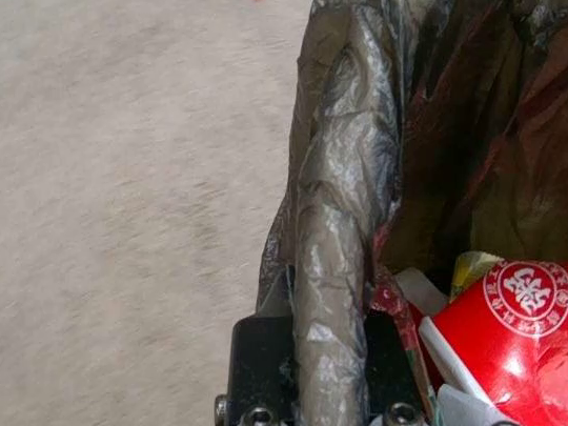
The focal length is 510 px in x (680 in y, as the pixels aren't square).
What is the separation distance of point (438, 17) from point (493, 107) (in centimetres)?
7.7

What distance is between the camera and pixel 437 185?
23.2cm

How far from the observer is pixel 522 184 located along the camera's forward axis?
234 millimetres

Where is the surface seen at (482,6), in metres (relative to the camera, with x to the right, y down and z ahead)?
(0.058, -0.045, 0.156)

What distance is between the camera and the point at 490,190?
0.788ft

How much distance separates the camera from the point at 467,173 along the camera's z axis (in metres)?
0.231

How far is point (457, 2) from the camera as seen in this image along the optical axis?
148mm

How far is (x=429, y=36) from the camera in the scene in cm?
14.0

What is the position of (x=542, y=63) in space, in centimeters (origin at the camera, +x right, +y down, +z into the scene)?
(9.1, -3.9, 18.7)

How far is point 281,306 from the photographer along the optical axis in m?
0.139

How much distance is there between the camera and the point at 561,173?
226mm

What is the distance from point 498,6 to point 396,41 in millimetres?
54

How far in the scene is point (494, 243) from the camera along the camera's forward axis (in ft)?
0.827

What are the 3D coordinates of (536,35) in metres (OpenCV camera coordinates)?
(0.084, -0.044, 0.177)
